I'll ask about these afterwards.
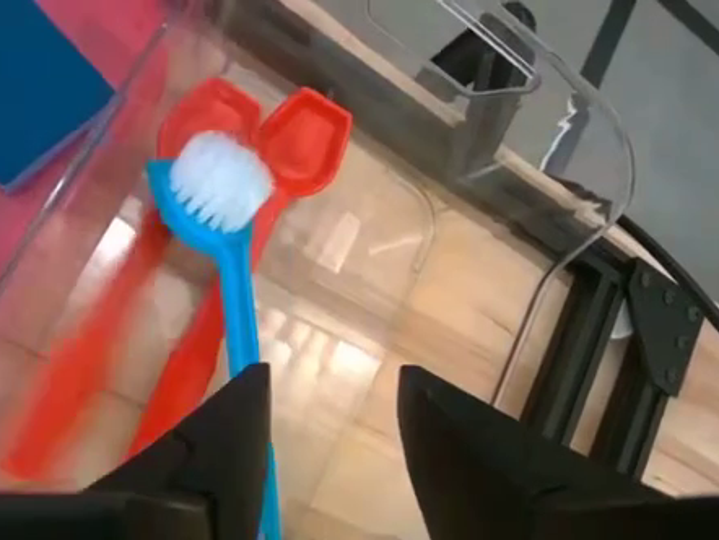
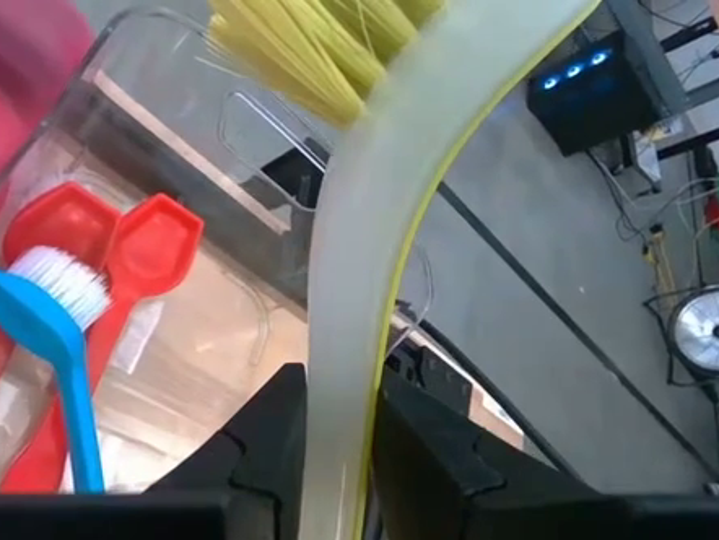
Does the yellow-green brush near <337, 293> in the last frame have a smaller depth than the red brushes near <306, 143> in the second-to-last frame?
yes
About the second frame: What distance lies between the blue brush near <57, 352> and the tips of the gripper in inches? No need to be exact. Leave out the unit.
6
